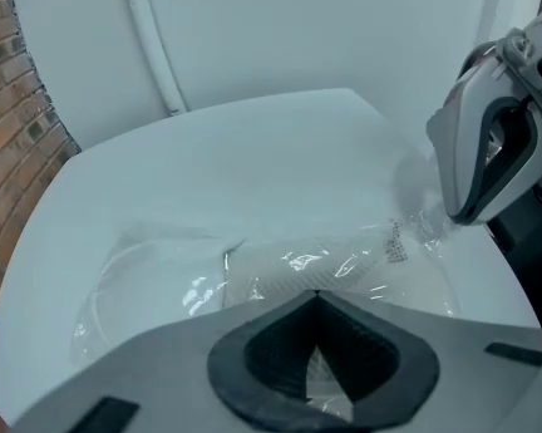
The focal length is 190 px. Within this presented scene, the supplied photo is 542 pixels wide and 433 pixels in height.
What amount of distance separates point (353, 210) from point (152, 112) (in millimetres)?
550

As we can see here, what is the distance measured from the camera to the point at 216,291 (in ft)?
0.48

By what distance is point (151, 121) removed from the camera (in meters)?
0.46

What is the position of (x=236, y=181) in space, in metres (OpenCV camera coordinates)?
(-0.040, -0.040, 0.221)

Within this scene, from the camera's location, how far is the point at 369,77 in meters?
0.38

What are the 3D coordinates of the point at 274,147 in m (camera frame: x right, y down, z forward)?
(0.002, -0.094, 0.250)

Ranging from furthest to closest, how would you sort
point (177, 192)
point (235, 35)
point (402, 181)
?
1. point (235, 35)
2. point (177, 192)
3. point (402, 181)

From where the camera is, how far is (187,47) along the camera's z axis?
0.33 meters

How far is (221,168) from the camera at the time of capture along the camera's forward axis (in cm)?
24.1

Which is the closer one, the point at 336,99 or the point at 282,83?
the point at 336,99

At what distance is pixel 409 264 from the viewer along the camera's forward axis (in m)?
0.13

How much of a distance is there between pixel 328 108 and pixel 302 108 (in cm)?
4.7

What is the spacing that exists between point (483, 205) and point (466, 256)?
7.2 cm

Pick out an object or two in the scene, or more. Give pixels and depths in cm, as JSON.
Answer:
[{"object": "bag", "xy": [276, 270], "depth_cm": 15.4}]

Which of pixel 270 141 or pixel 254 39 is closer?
pixel 270 141

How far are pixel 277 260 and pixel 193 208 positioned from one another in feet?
0.36

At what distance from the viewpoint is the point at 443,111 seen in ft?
0.25

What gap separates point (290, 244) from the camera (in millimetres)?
159
